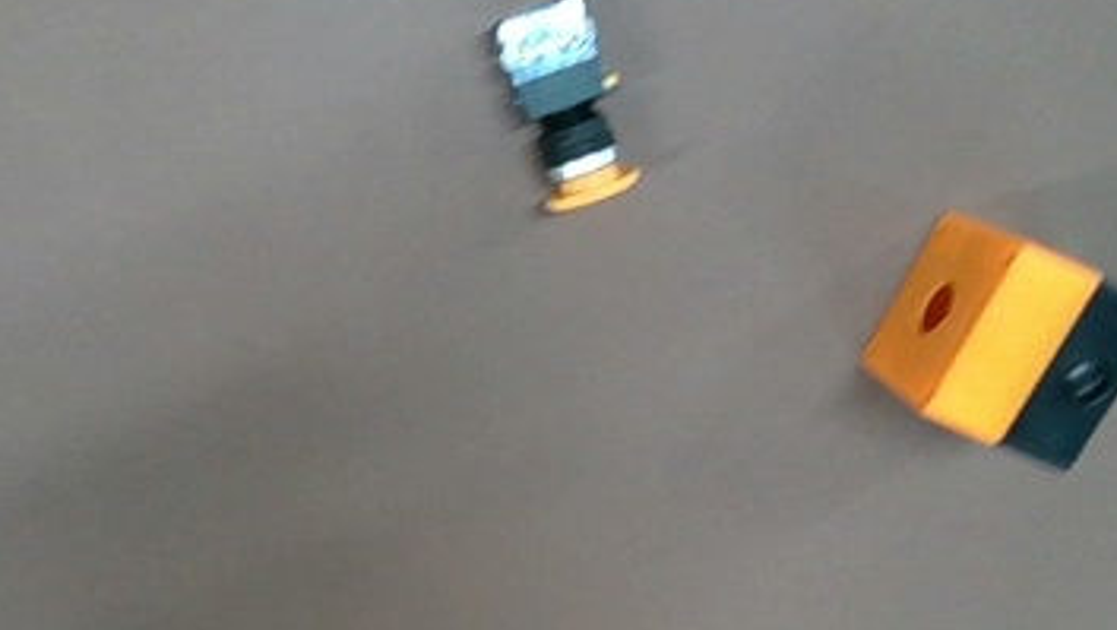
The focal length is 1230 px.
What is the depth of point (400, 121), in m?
0.50
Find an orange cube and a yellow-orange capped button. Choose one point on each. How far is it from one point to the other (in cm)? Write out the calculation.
Orange cube: pixel (1001, 330), depth ≈ 45.1 cm
Yellow-orange capped button: pixel (564, 112), depth ≈ 47.3 cm
Offset across the image ≈ 18.1 cm
Depth offset = 47.3 − 45.1 = 2.2 cm
Straight-line distance = √(offset across the image² + depth offset²) = √(18.1² + 2.2²) = 18.2 cm
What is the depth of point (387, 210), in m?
0.51
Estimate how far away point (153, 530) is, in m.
0.56
